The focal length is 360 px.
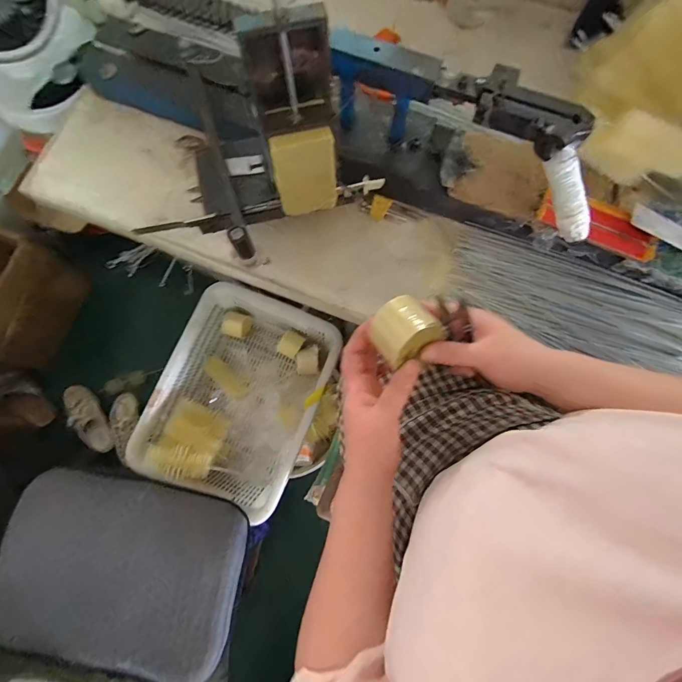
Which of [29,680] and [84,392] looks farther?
[84,392]

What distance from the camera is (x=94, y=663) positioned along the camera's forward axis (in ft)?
1.81

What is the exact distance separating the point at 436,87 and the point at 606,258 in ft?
0.98

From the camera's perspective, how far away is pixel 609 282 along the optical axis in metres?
0.47

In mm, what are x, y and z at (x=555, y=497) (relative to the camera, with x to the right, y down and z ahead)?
(140, 102, 232)

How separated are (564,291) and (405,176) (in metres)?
0.26

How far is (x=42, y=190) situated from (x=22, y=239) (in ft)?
2.57

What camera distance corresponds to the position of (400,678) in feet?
0.66

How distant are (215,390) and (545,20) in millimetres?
881

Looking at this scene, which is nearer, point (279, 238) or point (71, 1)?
point (279, 238)

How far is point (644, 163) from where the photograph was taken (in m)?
0.44

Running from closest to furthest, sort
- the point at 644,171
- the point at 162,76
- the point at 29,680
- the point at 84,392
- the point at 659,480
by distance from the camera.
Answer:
the point at 659,480 < the point at 644,171 < the point at 162,76 < the point at 29,680 < the point at 84,392

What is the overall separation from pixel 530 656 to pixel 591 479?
10.7 centimetres

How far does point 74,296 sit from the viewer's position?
4.045ft

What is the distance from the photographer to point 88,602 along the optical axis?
0.56 meters

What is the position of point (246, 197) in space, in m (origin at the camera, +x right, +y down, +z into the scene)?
(-0.118, -0.180, 0.445)

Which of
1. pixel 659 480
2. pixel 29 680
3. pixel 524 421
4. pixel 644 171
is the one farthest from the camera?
pixel 29 680

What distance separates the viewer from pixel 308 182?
36.4cm

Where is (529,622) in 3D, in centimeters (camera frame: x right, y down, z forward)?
(10.1, 15.0, 19.0)

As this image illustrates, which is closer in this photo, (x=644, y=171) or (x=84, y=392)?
(x=644, y=171)

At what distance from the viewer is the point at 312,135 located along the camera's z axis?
316mm

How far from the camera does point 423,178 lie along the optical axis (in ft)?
1.49

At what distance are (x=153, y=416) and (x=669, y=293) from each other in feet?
2.84
